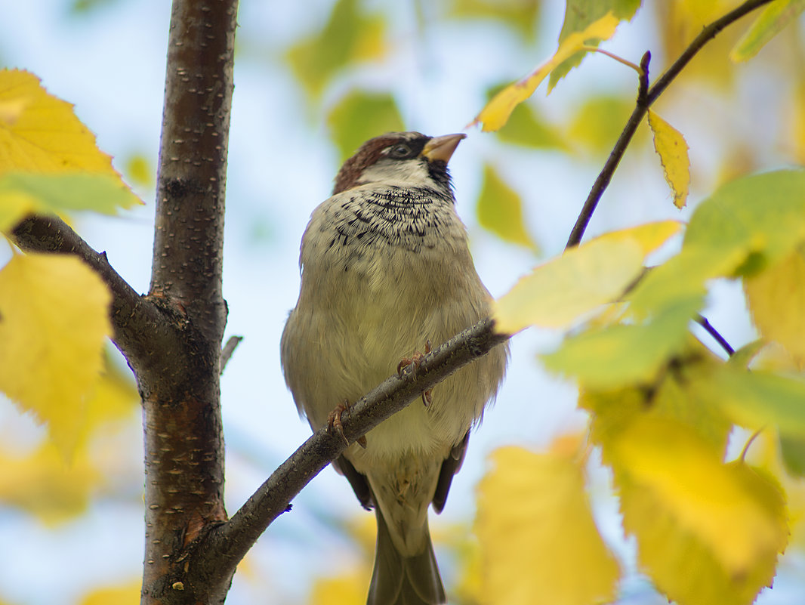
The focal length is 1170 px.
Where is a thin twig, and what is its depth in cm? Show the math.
Pixel: (612, 156)
Edges: (572, 246), (649, 53)
Size in pixels = sqrt((649 - 572)**2 + (246 - 53)**2) = 208 px
Actual size ~ 6.5 cm
Depth = focal length * actual size / size in pixels = 1170 * 6.5 / 208 = 36.6 cm
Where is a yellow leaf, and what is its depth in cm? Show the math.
Pixel: (578, 279)
Edges: (497, 327), (679, 224)
Size in pixels = sqrt((679 - 497)**2 + (327 - 224)**2) = 209 px
Actual size ~ 5.0 cm
Depth = focal length * actual size / size in pixels = 1170 * 5.0 / 209 = 28.0 cm
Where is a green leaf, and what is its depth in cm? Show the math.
Pixel: (624, 350)
Edges: (550, 369), (703, 303)
Size in pixels = sqrt((703 - 550)**2 + (369 - 303)**2) = 167 px
Actual size ~ 3.7 cm
Depth = focal length * actual size / size in pixels = 1170 * 3.7 / 167 = 25.9 cm
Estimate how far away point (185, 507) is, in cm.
48.8
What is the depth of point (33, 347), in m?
0.283
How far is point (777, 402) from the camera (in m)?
0.257
